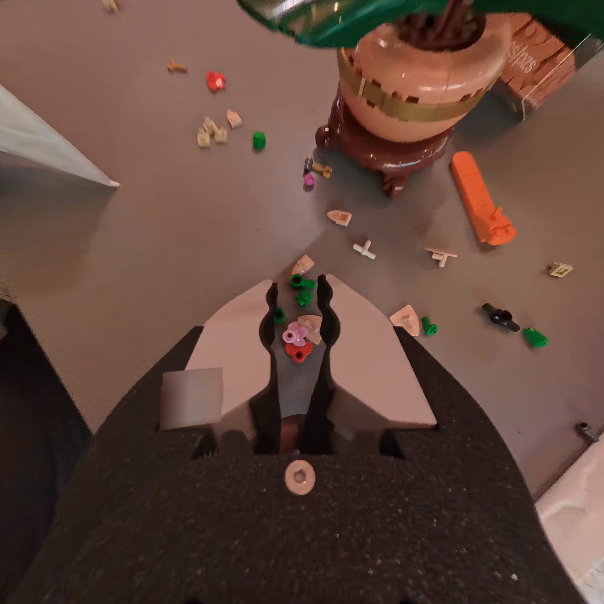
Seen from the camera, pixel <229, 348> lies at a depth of 0.08 m.
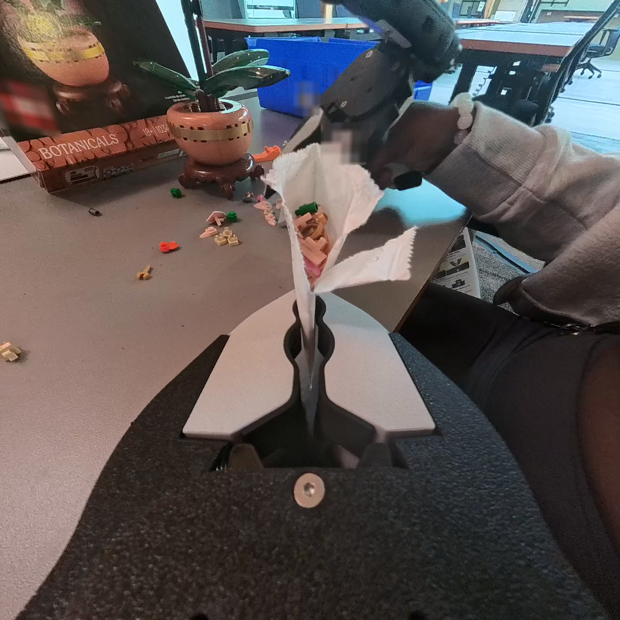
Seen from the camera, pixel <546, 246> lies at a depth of 0.26 m.
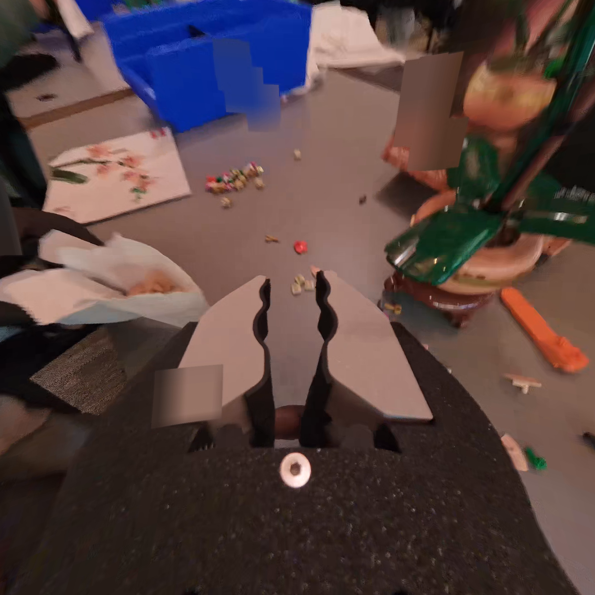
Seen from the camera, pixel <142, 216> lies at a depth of 0.31 m.
